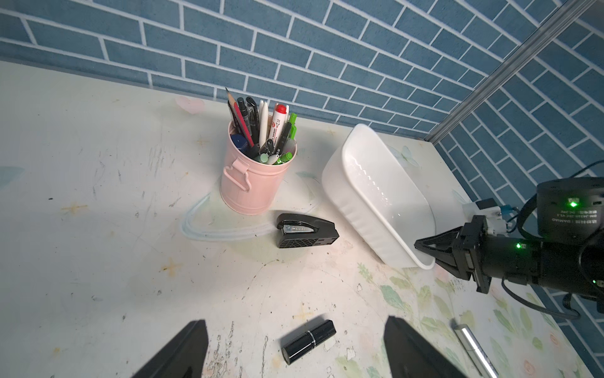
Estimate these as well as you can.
(1) need to line up on the black lipstick, how much each way
A: 18 millimetres to the right, 182 millimetres down
B: 18 millimetres to the right, 182 millimetres up
Solution: A: 18 millimetres to the right, 182 millimetres down
(2) Moving forward 260 millimetres along where it's aimed, does the hand stay short of the black lipstick?
A: Yes
B: No
Solution: B: No
